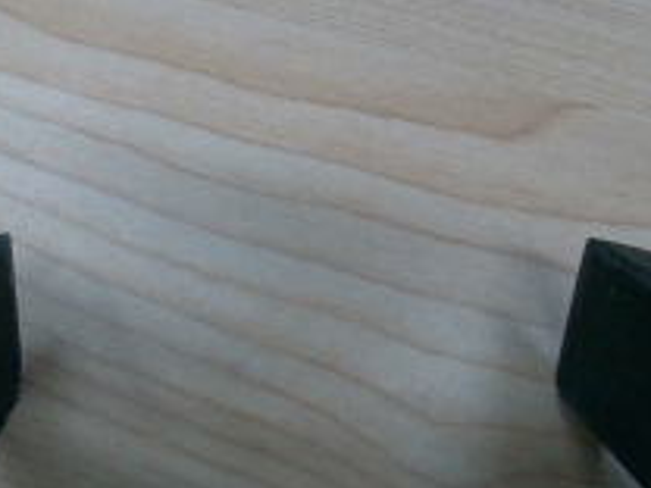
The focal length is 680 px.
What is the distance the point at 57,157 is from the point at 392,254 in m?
0.06

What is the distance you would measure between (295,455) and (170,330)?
2.7 centimetres

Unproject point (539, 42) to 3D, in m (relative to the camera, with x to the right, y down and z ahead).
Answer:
(0.042, -0.040, 0.143)

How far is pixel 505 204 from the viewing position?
0.406 feet

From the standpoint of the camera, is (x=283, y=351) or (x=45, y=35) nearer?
(x=283, y=351)

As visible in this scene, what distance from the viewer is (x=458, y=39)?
0.14 m

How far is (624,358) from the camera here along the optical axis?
8.6cm

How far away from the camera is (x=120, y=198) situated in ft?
0.38

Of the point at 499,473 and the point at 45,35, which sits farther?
the point at 45,35

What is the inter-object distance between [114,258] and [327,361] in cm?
3.8

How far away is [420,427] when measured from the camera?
10.4cm

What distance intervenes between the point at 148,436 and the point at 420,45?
0.09 metres

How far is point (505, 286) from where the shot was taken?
0.383 feet

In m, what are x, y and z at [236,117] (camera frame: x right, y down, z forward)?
(-0.017, -0.023, 0.125)

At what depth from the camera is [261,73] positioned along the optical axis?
0.427ft

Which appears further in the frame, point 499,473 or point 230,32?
point 230,32

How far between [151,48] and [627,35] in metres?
0.10

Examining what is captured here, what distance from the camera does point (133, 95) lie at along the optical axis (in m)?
0.12

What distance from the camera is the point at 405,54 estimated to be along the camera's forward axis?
0.448 feet

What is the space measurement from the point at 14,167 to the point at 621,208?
0.11m

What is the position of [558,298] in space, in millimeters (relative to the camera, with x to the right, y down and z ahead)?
(37, 9, 117)
